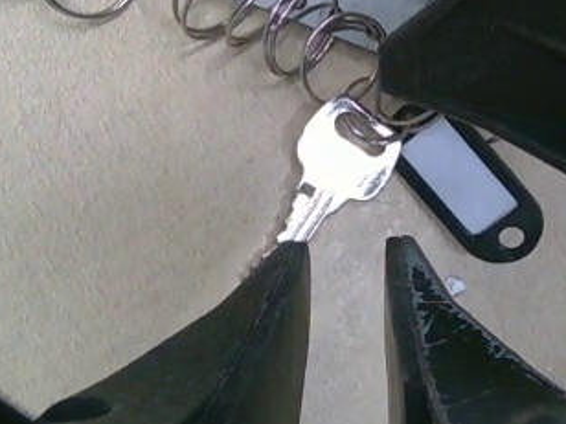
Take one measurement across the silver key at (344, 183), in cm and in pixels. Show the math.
Real span ≈ 2.1 cm
Edges: (297, 160), (371, 197)
Apparent span = √((371 - 297)² + (197 - 160)²) = 83 px
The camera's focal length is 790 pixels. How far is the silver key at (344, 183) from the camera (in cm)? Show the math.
Depth = focal length × real span / apparent span = 790 × 2.1 / 83 = 20.0 cm
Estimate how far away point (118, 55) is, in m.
0.169
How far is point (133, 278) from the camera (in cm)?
17.0
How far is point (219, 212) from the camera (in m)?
0.178
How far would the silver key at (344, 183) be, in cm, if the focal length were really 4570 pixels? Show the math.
Depth = focal length × real span / apparent span = 4570 × 2.1 / 83 = 115.6 cm
